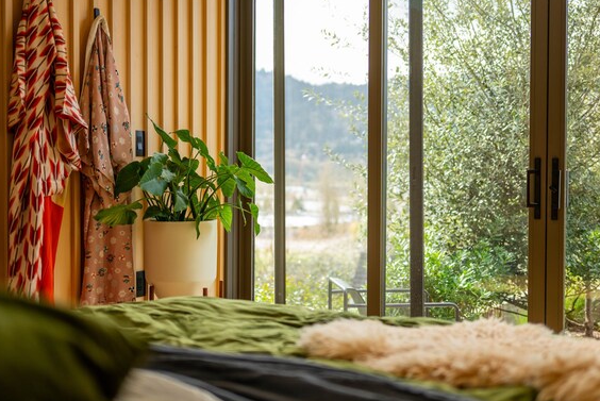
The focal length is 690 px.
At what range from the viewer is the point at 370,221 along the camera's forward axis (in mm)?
3853

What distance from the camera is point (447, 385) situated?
3.92ft

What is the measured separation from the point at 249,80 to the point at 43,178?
1.69 m

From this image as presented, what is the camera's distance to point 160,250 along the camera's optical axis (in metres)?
3.88

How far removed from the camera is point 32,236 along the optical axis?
10.9 feet

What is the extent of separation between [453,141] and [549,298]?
89 centimetres

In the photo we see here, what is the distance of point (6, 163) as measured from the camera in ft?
11.1

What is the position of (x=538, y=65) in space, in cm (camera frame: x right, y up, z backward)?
(107, 60, -307)

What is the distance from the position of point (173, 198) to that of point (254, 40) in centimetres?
139

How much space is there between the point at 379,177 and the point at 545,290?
113 cm

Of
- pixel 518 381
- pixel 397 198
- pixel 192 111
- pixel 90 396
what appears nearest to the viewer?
pixel 90 396

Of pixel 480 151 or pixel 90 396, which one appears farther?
pixel 480 151

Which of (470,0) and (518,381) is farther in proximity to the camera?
(470,0)

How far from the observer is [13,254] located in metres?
3.34

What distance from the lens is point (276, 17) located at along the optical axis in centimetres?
446

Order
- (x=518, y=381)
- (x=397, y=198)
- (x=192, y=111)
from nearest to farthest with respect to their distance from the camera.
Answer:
(x=518, y=381) < (x=397, y=198) < (x=192, y=111)

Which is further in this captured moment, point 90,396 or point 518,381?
point 518,381

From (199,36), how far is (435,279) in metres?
2.20

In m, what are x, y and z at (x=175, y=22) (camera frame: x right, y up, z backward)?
(-0.78, 1.11, -4.33)

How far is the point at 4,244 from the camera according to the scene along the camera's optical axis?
3397 mm

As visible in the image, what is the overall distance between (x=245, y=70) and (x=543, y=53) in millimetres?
2175

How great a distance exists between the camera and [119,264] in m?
3.87

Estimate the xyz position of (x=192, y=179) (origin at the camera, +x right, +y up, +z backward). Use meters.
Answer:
(-0.62, 0.12, -4.00)
